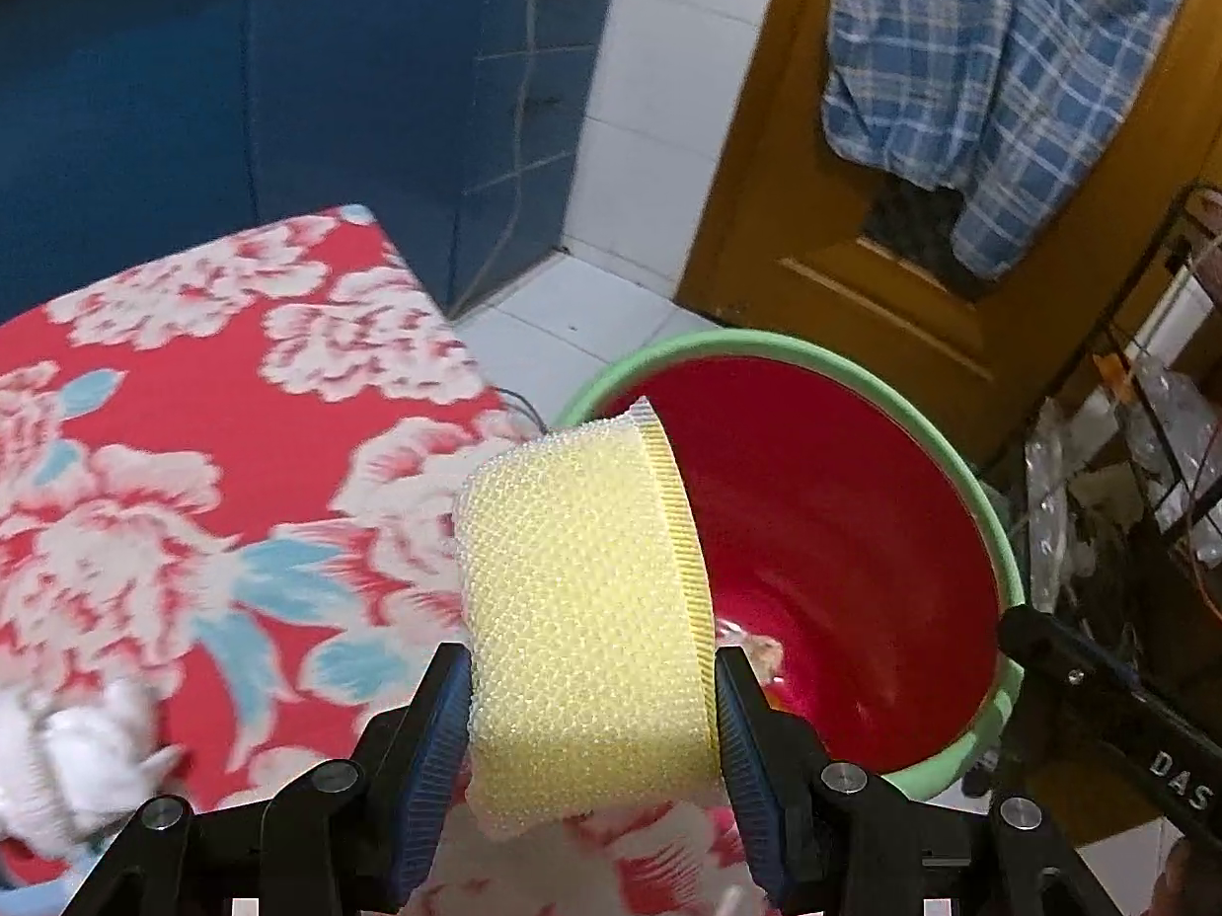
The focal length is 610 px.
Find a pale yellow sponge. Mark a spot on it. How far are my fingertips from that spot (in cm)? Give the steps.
Where the fingertips would meet: pixel (595, 661), depth ≈ 13.1 cm
Pale yellow sponge: pixel (585, 582), depth ≈ 12.0 cm
Forward = object depth - fingertip depth = 12.0 - 13.1 = -1.1 cm
Right of the fingertips ≈ -0.2 cm
Down from the fingertips ≈ -1.9 cm
Total distance = √(forward² + right² + down²) = √((-1.1)² + (-0.2)² + (-1.9)²) = 2.2 cm
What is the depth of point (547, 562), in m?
0.123
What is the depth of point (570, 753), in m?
0.108
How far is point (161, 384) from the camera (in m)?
0.216
